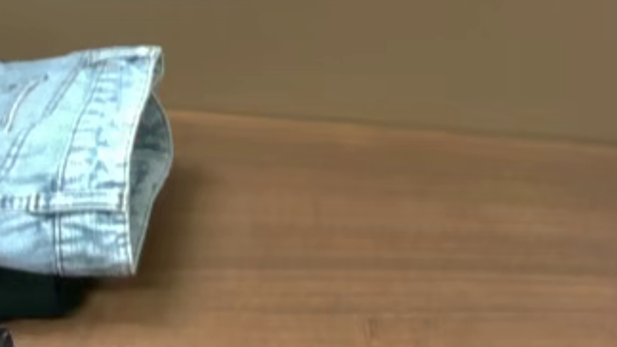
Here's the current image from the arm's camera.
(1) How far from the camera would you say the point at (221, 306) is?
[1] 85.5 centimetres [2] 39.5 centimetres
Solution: 2
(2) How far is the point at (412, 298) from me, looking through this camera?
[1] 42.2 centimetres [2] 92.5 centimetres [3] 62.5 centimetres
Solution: 1
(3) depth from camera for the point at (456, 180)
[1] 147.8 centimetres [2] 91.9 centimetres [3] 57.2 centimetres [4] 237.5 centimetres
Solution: 3
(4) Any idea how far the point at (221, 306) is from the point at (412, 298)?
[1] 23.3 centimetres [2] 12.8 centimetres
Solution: 2
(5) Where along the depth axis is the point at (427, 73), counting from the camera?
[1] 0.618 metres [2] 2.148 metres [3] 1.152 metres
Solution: 1
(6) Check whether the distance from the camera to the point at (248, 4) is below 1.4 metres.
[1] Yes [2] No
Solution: 1
